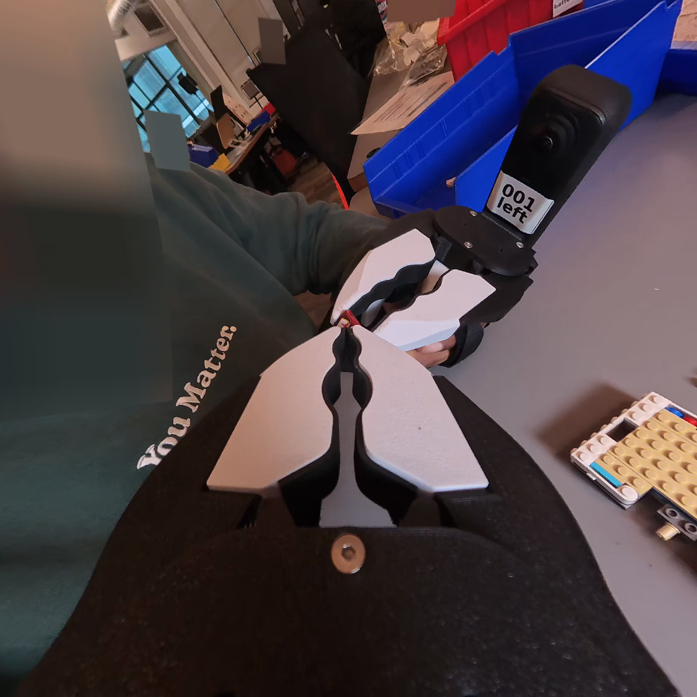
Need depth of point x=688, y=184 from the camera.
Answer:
10.5 in
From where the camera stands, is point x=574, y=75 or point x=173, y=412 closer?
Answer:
point x=574, y=75
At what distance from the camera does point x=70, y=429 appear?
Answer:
7.1 in
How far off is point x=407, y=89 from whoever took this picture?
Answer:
32.3 in
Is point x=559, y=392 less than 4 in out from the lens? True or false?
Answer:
false
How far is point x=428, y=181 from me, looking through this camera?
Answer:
19.3 in
